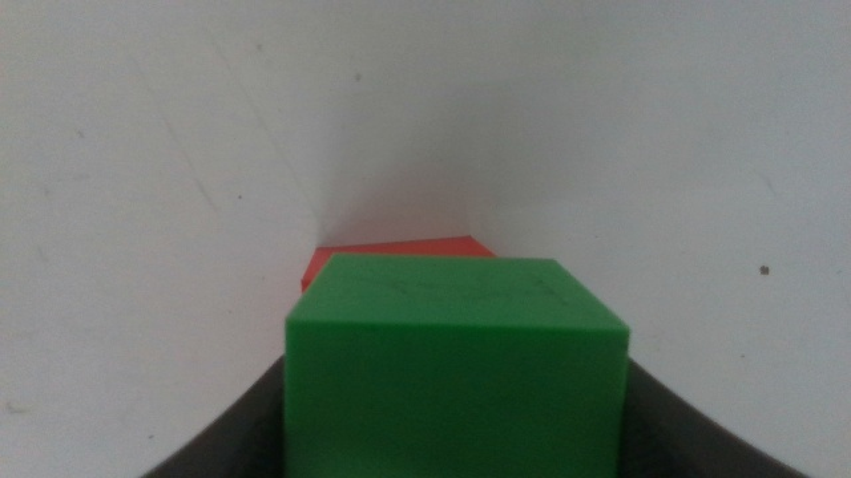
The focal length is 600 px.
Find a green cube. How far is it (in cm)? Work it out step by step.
Pixel: (456, 359)
Opposite edges: (286, 365), (628, 365)
Apparent size = 628 - 286 = 342 px
True size ≈ 5.6 cm
Depth = focal length · true size / apparent size = 600 · 5.6 / 342 = 9.8 cm
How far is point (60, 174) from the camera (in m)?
0.175
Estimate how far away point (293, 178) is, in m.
0.184
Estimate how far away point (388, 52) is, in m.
0.183
